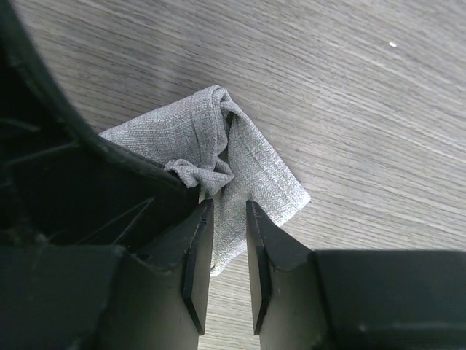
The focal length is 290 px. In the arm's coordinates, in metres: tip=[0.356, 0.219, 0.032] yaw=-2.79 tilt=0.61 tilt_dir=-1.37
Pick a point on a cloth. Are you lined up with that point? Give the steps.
Cloth: at (204, 138)
Where the gripper would land if lowered straight down: (228, 208)
Error right in the image ≈ -0.012 m
Error up in the image ≈ 0.037 m
Image right, in the arm's axes = (cos(yaw), sin(yaw)) = (cos(-2.79), sin(-2.79)) = (-0.939, -0.344)
Image up, in the arm's axes = (-sin(yaw), cos(yaw)) = (0.344, -0.939)
Move = error right · image right + error up · image up = -0.012 · (-0.939, -0.344) + 0.037 · (0.344, -0.939) = (0.024, -0.031) m
Goal = tip + move = (0.356, 0.219) + (0.024, -0.031) = (0.380, 0.188) m
Length of the move = √(0.024² + (-0.031)²) = 0.039 m
Lined up (within 0.02 m)? 0.039 ≥ 0.02, so no
